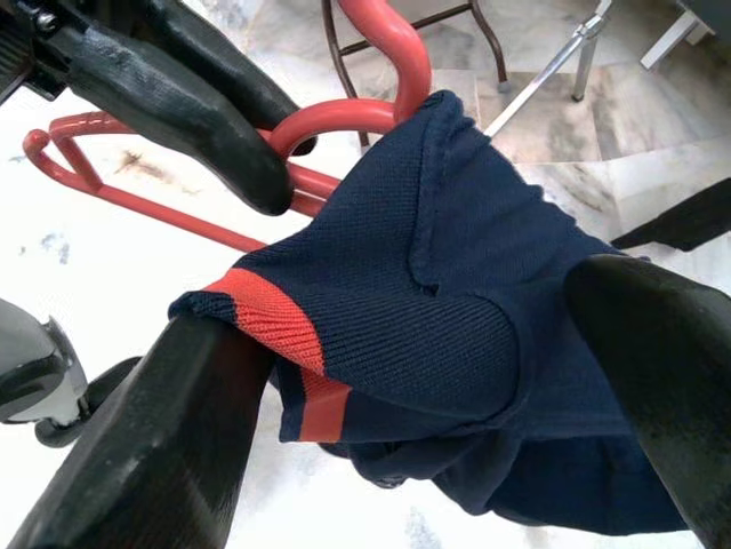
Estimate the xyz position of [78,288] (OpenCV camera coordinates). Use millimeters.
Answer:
(-524, 35, 828)

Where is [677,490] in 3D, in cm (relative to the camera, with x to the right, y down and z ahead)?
(4.7, 3.4, 7.1)

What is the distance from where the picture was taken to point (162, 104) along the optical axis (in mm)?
127

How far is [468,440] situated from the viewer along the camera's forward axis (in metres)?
0.112

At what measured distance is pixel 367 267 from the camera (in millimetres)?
93

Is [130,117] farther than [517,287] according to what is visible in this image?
Yes

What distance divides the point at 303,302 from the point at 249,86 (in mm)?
104

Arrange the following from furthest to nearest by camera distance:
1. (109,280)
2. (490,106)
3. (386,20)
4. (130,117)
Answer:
(490,106) > (109,280) > (130,117) > (386,20)

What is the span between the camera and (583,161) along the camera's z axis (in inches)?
44.23

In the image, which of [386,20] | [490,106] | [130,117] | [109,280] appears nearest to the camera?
[386,20]

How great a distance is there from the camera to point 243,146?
0.435ft

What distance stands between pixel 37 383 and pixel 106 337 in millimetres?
409

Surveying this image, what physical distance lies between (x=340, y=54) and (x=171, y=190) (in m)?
0.440

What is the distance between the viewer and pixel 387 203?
0.310ft

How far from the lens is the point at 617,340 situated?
0.275ft

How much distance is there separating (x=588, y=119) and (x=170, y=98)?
1.274m

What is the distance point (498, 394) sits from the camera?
8.9 cm

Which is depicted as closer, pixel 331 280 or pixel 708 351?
pixel 708 351

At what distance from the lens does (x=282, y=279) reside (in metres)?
0.082

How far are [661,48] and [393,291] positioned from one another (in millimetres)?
1525

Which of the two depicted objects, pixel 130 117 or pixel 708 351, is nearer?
pixel 708 351

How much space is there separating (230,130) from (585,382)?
4.43 inches

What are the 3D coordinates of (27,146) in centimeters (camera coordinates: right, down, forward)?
(-14.8, -5.3, 19.9)
